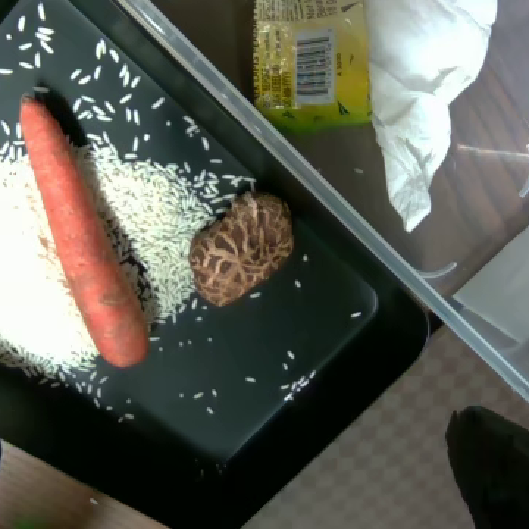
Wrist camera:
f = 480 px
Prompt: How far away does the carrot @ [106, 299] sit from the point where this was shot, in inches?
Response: I'd estimate 9.0 in.

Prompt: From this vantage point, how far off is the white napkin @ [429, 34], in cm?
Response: Maybe 21.7 cm.

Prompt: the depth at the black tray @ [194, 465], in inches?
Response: Its depth is about 12.2 in.

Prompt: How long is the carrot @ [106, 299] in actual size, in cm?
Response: It measures roughly 13.2 cm.

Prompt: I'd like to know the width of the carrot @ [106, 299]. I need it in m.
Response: The carrot @ [106, 299]: about 0.023 m.

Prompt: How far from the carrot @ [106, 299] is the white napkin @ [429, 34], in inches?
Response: Close to 7.7 in.

